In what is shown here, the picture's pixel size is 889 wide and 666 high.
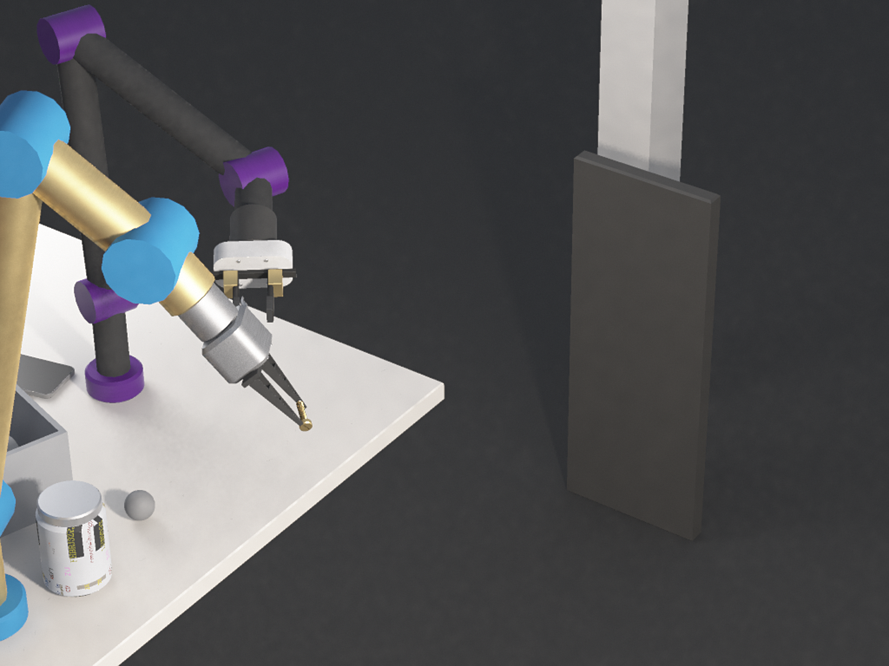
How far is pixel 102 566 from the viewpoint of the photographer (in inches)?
124.90

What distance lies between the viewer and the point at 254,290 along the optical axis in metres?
5.373

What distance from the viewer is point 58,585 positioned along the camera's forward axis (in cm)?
316.8

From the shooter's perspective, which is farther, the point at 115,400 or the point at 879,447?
the point at 879,447

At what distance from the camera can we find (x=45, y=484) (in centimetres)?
328.8

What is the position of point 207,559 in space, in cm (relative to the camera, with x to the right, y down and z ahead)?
(-30.1, 28.9, 324.0)

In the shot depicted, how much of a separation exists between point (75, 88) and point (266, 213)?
32.5cm

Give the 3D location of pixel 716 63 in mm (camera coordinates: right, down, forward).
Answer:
(664, -658, 6211)

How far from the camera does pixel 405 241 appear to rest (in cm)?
553.2

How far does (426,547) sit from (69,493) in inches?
61.49

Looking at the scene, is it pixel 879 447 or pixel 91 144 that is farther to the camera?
pixel 879 447

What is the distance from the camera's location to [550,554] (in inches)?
181.85

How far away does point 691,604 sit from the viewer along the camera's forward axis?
14.753ft

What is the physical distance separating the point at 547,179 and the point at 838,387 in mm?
998

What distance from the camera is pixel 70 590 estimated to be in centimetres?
316.7

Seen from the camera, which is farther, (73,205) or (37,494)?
(37,494)

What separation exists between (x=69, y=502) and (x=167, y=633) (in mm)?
1347
